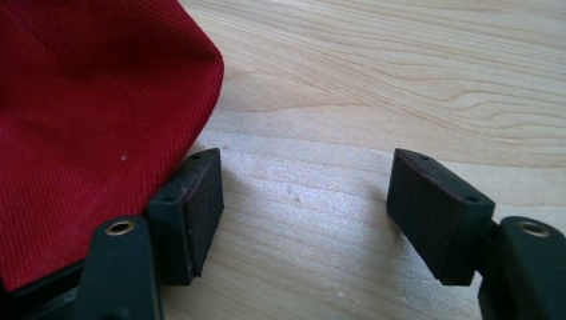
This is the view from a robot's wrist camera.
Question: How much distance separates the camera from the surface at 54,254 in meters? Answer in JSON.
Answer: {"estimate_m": 0.084}

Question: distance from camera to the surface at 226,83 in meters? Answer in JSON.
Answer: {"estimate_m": 0.140}

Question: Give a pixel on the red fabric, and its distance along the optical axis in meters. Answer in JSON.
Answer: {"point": [86, 114], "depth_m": 0.110}

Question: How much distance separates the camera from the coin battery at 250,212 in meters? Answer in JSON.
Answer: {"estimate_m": null}

